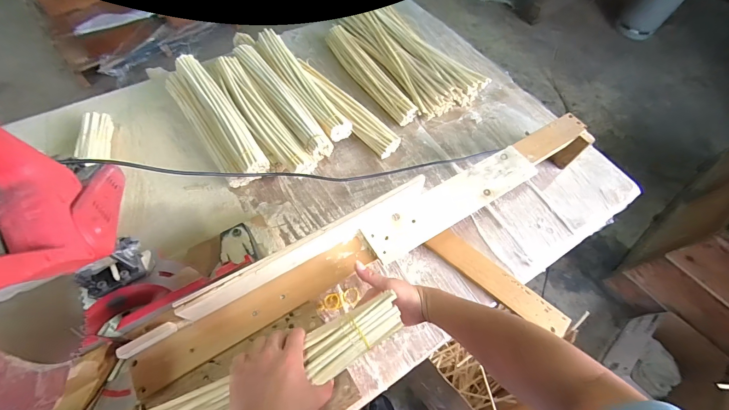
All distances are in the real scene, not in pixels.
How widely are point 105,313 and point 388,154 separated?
0.606 m

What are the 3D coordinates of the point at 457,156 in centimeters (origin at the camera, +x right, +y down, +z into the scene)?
(23.6, -12.3, 81.8)

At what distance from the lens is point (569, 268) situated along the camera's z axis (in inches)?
60.88

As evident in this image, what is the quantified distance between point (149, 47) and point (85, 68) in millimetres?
338

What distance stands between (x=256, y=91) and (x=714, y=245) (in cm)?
140.4

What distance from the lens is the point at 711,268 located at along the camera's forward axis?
1.042 m

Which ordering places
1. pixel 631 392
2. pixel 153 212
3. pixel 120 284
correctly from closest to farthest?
pixel 631 392
pixel 120 284
pixel 153 212

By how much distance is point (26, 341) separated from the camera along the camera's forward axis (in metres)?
0.320

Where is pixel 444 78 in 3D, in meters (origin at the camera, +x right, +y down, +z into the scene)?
(0.208, -0.329, 0.838)

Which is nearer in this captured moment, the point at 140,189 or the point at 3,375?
the point at 3,375

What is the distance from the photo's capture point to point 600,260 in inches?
61.95

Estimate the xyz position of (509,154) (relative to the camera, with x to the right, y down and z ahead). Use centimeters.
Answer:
(29.2, -10.1, 64.9)

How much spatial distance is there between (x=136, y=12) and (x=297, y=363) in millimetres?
2191

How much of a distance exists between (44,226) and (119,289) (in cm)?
26.6

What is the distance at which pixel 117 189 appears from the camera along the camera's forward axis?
46.4 centimetres

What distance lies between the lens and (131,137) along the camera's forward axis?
2.620 feet

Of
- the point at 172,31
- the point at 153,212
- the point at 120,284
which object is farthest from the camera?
the point at 172,31

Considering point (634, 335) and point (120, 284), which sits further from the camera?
point (634, 335)

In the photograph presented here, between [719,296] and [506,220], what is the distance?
3.082ft

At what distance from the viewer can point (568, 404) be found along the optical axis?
0.337 m

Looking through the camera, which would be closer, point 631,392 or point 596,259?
point 631,392

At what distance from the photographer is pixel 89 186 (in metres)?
0.392

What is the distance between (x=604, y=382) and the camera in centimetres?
33.0
